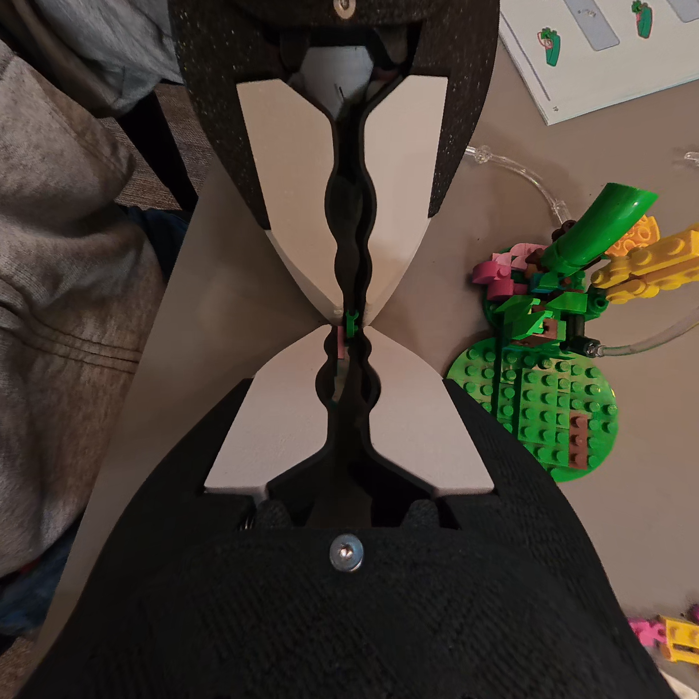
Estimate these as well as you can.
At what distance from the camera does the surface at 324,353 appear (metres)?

~0.107 m

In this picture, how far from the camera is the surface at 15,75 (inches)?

~5.2 in

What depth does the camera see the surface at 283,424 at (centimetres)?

~7.9 cm

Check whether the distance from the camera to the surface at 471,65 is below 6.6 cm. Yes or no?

No

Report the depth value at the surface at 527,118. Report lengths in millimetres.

~168 mm

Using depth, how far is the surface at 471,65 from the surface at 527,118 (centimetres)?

~11.3 cm

